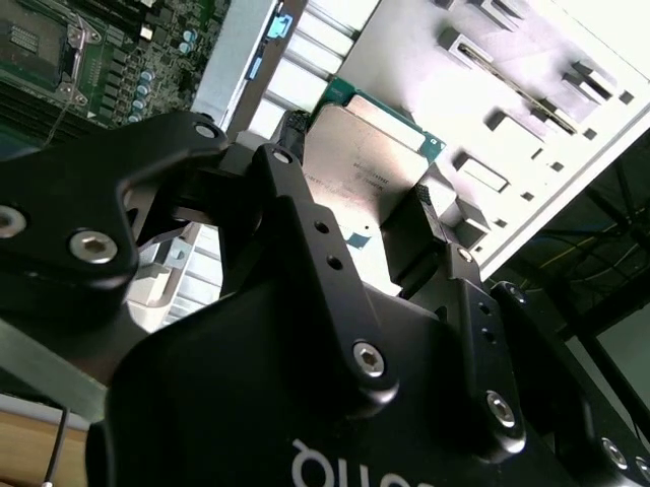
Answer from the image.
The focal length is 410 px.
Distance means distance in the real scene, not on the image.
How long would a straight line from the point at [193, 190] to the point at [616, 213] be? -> It comes to 129.7 centimeters.
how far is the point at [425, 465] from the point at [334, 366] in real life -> 2.3 centimeters
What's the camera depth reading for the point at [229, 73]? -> It's roughly 18.5 centimeters from the lens.
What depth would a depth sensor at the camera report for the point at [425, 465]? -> About 6.6 centimeters.
